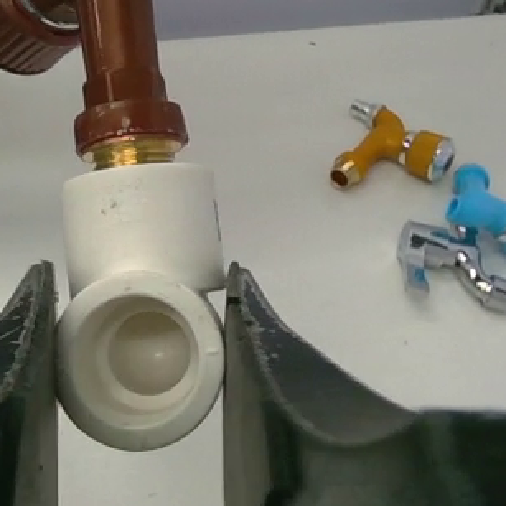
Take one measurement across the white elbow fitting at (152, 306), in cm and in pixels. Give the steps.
Physical size ≈ 2.7 cm
Endpoints: (68, 305), (212, 307)
Size in the image = √((212 − 68)² + (307 − 305)²) = 144 px
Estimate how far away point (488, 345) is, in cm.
42.9
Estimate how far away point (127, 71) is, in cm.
15.4
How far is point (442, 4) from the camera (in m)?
0.820
